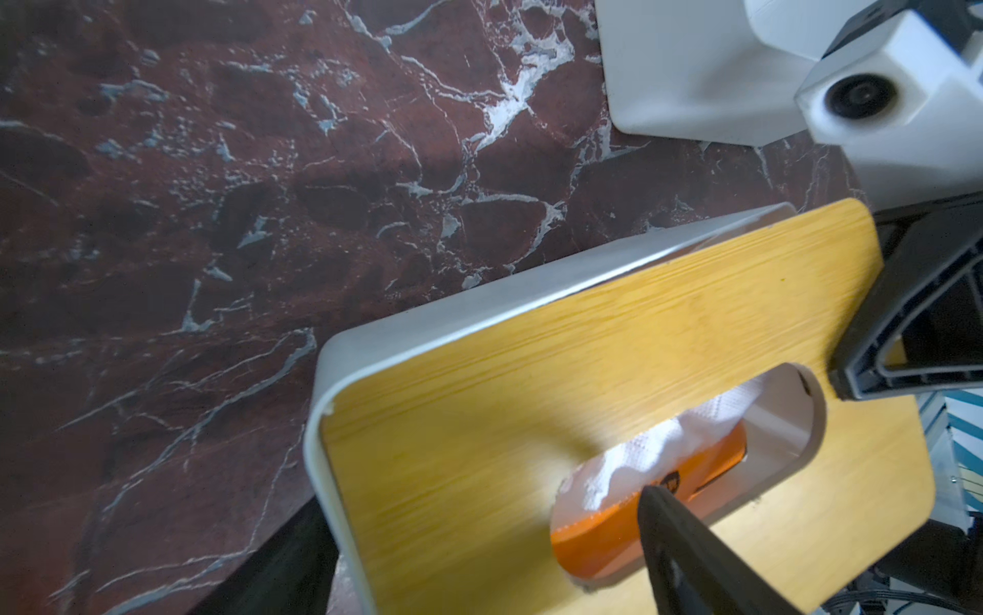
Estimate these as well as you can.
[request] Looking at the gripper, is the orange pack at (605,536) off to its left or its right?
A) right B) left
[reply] A
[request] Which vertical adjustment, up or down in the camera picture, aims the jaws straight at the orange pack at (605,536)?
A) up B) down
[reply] B
